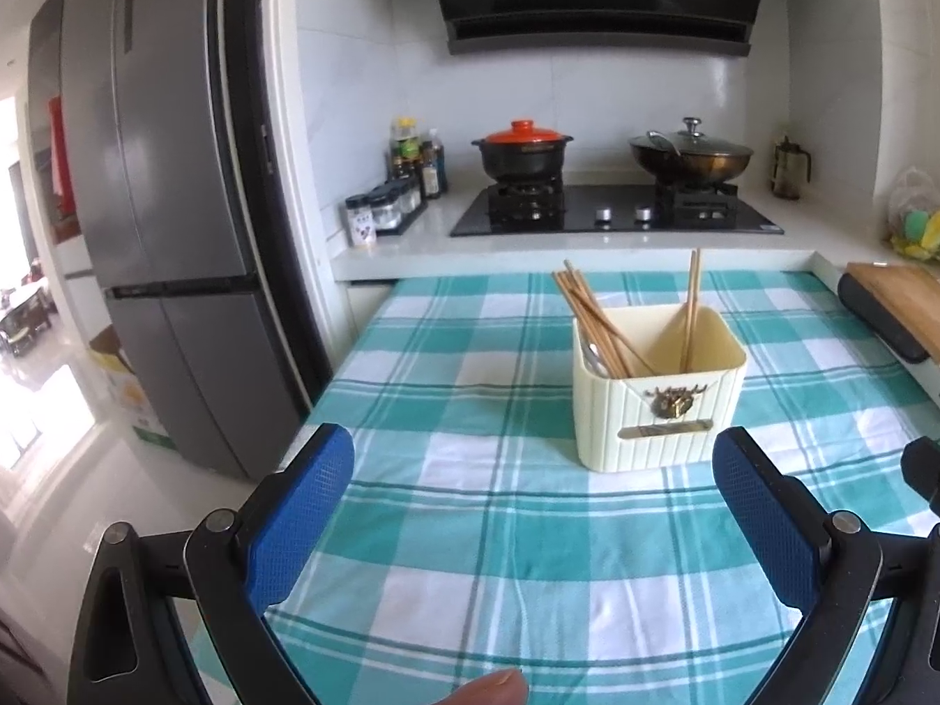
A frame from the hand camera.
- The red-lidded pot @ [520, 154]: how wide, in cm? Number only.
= 20.0
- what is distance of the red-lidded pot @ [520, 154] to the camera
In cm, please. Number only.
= 96.0
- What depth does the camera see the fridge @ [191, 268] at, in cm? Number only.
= 81.7
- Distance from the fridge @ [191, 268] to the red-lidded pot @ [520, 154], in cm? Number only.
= 86.4
